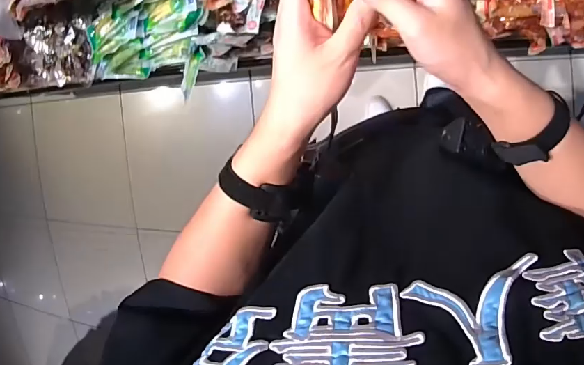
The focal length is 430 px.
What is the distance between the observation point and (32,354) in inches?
88.90

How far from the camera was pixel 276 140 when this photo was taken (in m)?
0.322

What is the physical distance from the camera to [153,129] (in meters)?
1.863

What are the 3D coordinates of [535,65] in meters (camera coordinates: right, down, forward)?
(0.847, -0.373, 1.273)

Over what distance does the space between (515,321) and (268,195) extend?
0.688 ft

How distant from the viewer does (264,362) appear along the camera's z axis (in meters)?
0.235

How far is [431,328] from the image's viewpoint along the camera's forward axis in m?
0.222

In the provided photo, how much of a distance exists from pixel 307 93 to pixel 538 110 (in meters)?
0.175

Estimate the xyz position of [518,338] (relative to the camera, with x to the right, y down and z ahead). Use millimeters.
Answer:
(117, 87, 194)

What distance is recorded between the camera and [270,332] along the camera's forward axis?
0.837ft

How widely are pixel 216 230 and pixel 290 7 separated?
18.9 cm

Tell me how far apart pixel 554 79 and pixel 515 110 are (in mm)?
1293

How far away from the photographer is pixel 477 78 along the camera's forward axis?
10.70 inches

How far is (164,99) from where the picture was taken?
6.215ft

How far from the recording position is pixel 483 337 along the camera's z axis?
201 mm

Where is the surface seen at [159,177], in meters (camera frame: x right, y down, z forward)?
(-0.615, -0.011, 1.934)

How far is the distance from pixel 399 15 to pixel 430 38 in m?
0.025
